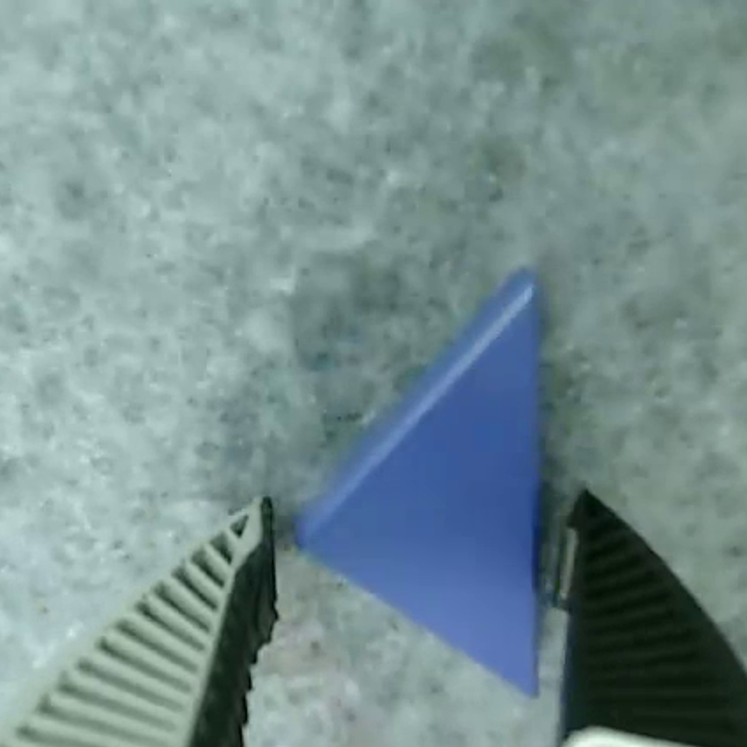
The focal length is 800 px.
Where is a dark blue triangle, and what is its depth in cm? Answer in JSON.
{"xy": [451, 497], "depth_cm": 11.2}
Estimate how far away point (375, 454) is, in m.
0.110
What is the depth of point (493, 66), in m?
0.098
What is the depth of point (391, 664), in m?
0.135
